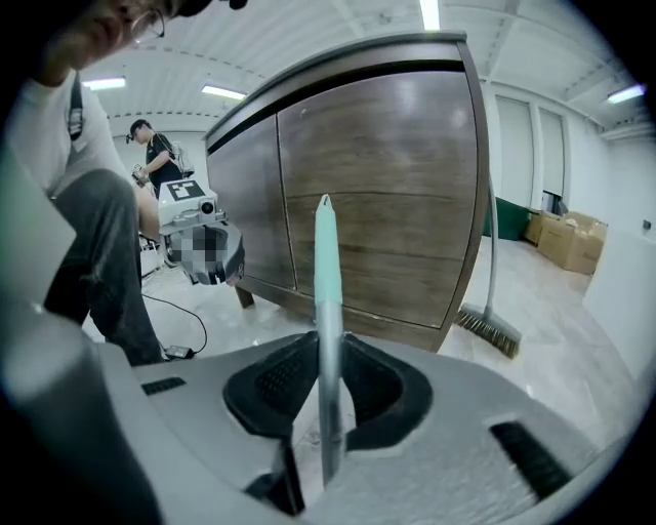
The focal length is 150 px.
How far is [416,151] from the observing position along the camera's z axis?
188mm

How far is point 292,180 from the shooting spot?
1.014ft

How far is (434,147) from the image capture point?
0.569ft

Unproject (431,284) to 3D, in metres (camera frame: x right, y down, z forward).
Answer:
(0.179, 0.048, 0.248)

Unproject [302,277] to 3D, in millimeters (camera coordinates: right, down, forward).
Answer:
(-72, 51, 397)

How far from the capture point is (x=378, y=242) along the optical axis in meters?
0.27

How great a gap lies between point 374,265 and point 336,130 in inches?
10.07

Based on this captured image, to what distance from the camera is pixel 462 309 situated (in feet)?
1.53

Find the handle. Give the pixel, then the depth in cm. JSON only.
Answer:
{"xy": [324, 268], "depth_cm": 12.0}

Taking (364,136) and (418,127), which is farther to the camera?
(364,136)

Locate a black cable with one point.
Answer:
(173,349)

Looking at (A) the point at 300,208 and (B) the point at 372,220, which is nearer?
(B) the point at 372,220

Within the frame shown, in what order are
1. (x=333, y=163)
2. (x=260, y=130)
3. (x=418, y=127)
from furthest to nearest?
(x=260, y=130)
(x=333, y=163)
(x=418, y=127)

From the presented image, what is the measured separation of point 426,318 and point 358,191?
279 mm

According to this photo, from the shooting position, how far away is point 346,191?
26.4 centimetres

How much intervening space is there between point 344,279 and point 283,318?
0.43m

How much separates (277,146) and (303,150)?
0.08 meters

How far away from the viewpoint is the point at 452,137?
0.507ft

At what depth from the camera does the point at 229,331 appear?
53.9 centimetres
